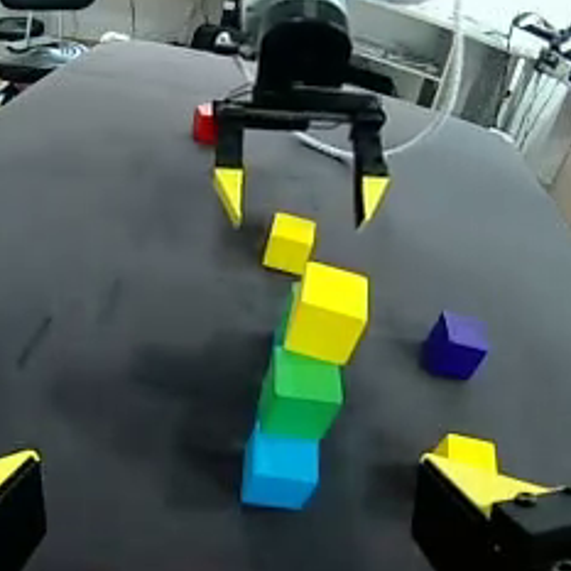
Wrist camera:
**Suppose the green cube at (x=305, y=390) is to be moved into the purple cube at (x=457, y=346)'s column of the photo. Is the needed shift toward the right?**
yes

**Suppose the purple cube at (x=457, y=346) and the blue cube at (x=283, y=464) trade spots. Would the purple cube at (x=457, y=346) then be the one farther left in the image?**
yes

